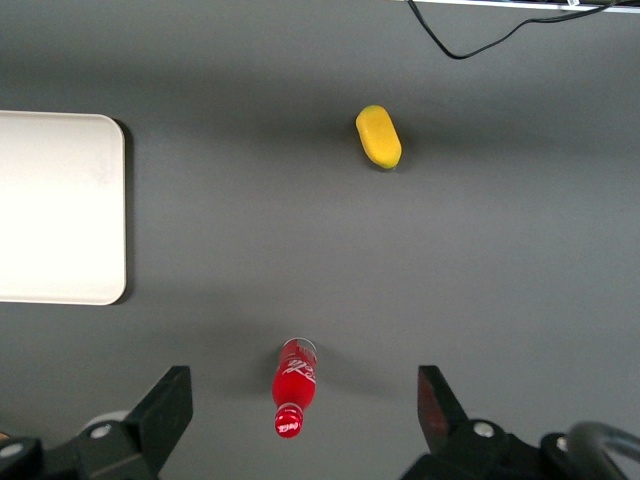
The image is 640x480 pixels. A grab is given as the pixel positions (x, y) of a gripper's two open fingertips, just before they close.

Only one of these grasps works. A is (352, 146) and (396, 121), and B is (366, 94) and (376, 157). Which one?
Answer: A

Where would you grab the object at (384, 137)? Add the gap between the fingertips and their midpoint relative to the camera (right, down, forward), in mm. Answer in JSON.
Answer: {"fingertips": [[355, 148], [398, 131]], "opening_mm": 63, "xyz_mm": [71, -138, 528]}

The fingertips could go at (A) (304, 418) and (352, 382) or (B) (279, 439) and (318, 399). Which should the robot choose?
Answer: B

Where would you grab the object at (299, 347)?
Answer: [[268, 401], [313, 406]]

